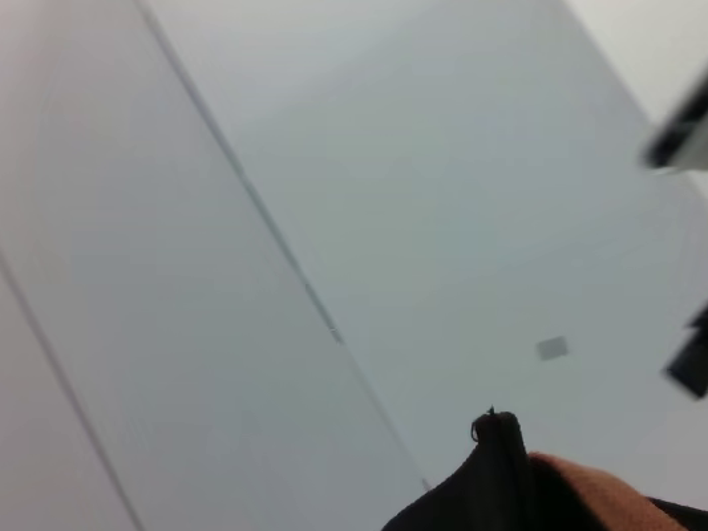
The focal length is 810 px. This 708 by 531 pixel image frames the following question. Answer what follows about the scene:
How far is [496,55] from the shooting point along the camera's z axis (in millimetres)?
839

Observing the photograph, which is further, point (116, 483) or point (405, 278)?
point (405, 278)

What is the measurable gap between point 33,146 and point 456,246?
0.42 m

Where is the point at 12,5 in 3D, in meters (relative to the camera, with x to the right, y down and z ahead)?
(-0.304, -0.232, 0.716)

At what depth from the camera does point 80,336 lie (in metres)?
0.58

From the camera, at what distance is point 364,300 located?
0.87 m

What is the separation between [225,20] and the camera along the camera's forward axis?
908mm

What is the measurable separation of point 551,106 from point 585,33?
3.01 inches

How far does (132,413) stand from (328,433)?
0.770 feet

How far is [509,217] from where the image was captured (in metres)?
0.83

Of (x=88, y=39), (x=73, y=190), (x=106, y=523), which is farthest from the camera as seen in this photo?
(x=88, y=39)

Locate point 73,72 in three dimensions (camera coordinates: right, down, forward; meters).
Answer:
(-0.259, -0.179, 0.742)

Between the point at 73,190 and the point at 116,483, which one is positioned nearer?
the point at 116,483

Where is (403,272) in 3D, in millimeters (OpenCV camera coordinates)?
(52, 8, 860)

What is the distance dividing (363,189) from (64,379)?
41.7cm

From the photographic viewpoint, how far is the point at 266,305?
0.79m

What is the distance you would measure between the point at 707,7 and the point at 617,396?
0.57m

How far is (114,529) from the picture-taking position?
513 millimetres

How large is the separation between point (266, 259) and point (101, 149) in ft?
0.68

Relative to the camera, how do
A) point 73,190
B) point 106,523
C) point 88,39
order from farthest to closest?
point 88,39
point 73,190
point 106,523

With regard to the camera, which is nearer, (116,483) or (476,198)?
(116,483)

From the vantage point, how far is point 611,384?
80.8 centimetres

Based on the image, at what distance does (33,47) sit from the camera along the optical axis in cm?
71.3
